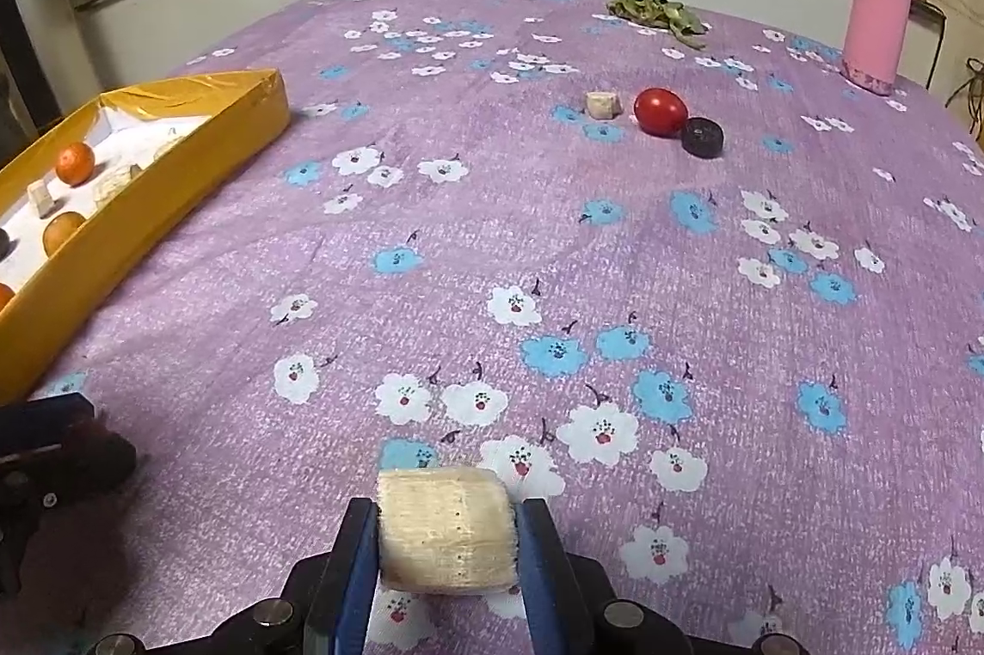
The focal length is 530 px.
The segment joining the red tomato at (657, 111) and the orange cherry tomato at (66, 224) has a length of 0.34 m.
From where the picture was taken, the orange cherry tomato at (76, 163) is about 0.30 m away.
